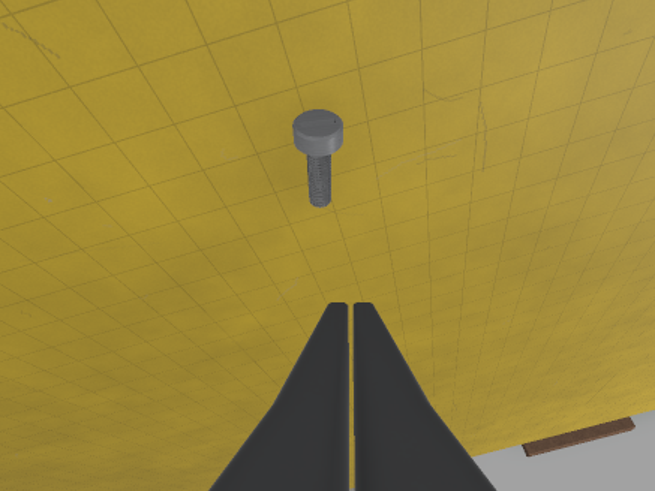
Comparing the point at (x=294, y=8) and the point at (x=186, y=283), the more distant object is the point at (x=186, y=283).
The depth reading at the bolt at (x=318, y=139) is 123 millimetres.
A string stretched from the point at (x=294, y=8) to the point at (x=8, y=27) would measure 66 millimetres.
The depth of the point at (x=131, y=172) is 138 millimetres.
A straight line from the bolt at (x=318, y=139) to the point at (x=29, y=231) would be 107 millimetres long.
